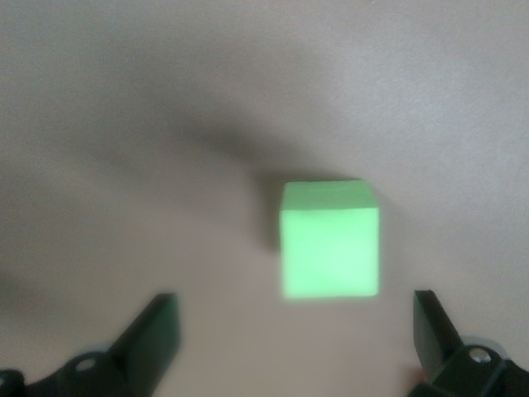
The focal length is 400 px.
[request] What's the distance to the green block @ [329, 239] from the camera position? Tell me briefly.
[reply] Relative to the camera, the green block @ [329, 239] sits at a depth of 10in.
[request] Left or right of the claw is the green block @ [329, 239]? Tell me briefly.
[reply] The side of the gripper that the green block @ [329, 239] is on is the right.
